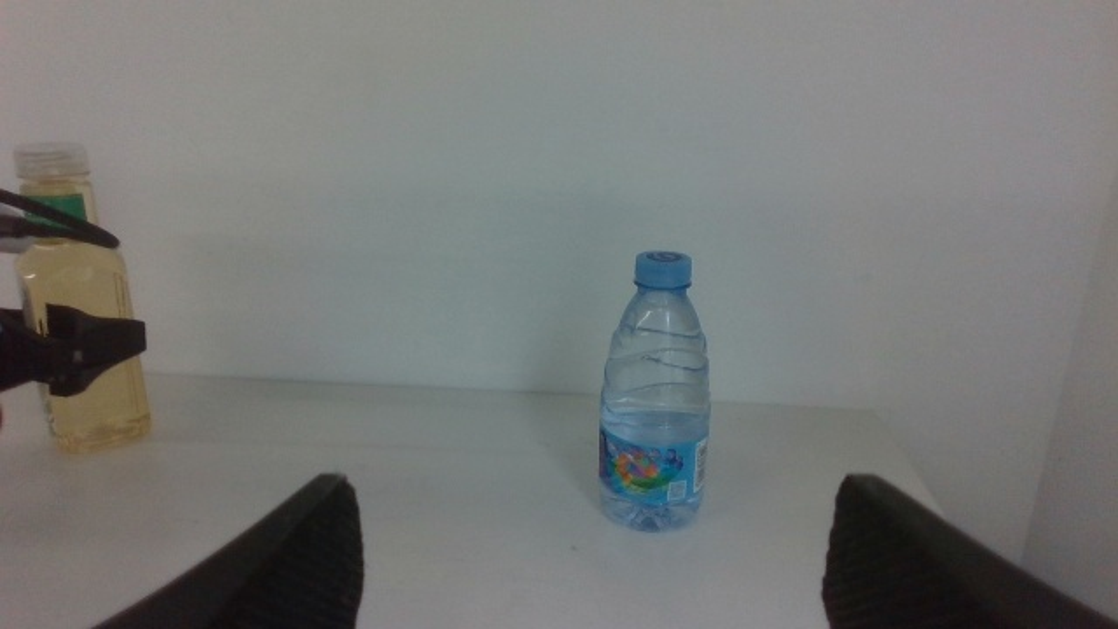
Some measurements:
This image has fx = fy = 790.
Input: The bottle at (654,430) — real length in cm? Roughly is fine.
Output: 17 cm.
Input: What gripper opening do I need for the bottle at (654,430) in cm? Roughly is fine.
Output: 6 cm.
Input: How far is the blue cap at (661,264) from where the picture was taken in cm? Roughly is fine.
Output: 44 cm.
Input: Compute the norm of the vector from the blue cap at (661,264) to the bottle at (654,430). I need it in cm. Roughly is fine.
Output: 10 cm.
